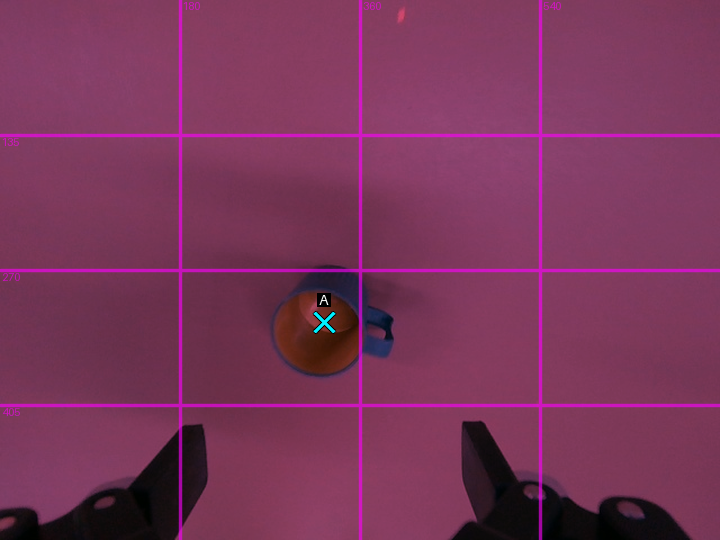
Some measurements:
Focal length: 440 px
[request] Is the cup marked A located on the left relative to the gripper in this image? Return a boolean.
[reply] true
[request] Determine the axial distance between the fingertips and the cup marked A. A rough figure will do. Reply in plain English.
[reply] 295mm more.
